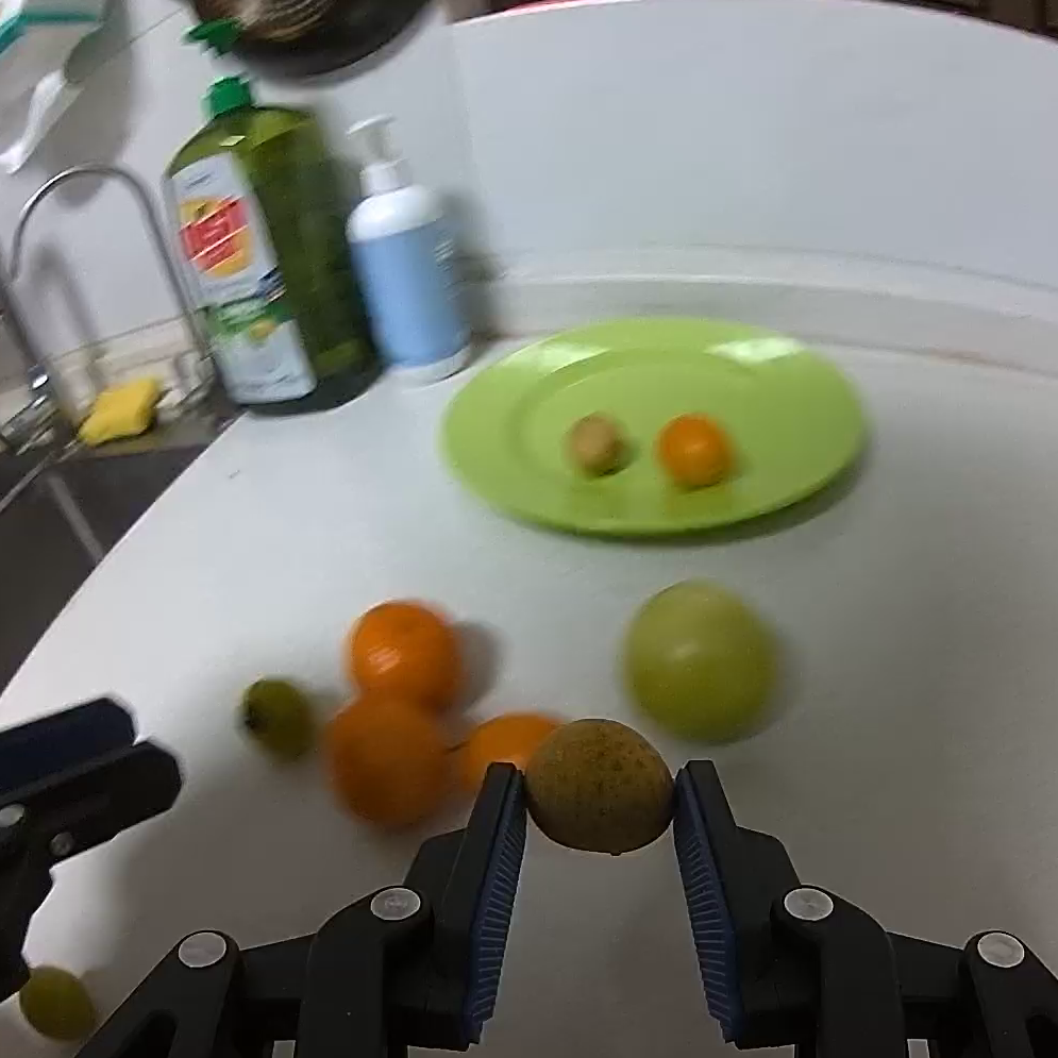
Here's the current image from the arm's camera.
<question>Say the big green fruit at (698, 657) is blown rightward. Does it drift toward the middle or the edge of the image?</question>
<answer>The edge.</answer>
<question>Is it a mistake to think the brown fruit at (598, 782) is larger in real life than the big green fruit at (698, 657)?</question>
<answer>Yes.</answer>
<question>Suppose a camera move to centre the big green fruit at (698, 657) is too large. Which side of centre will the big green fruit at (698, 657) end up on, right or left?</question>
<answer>Left.</answer>
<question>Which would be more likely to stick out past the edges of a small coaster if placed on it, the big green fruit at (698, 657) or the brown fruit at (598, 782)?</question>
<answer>The big green fruit.</answer>
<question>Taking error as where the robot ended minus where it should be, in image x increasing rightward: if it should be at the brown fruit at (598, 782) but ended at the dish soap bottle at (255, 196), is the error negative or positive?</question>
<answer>Negative.</answer>
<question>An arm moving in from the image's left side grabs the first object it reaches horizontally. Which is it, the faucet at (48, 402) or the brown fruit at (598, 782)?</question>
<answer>The faucet.</answer>
